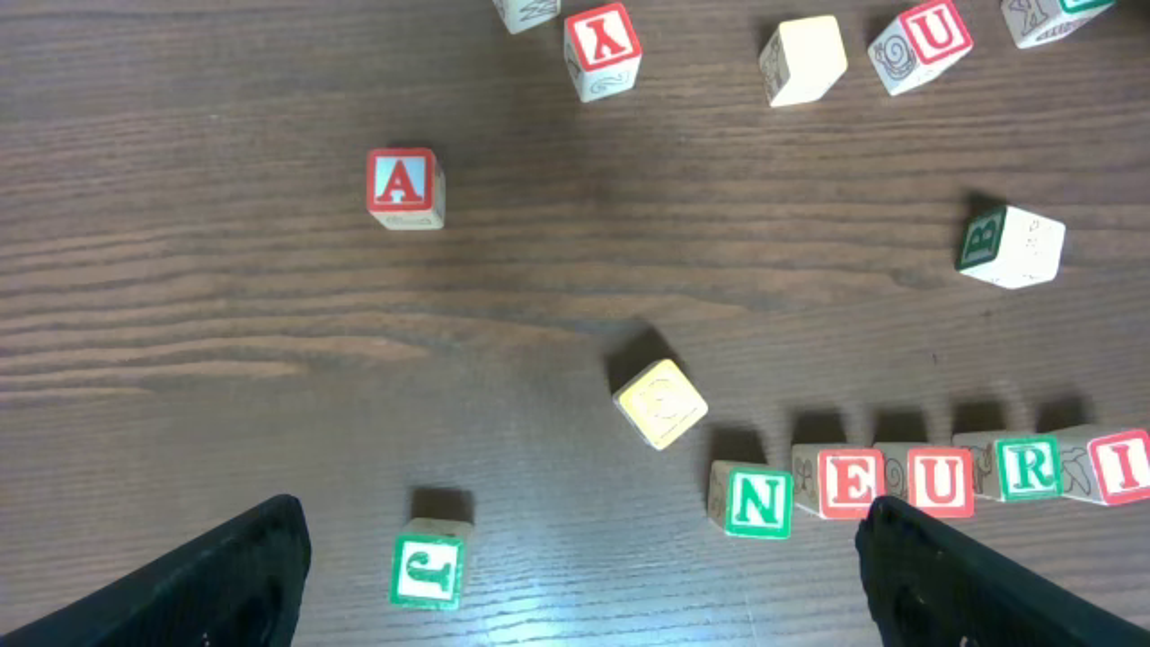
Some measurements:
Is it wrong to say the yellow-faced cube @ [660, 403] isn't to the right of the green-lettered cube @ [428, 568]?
Yes.
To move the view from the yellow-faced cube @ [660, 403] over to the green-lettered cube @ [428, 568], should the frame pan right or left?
Left.
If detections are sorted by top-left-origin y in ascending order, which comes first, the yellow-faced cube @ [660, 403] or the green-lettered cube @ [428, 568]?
The yellow-faced cube.
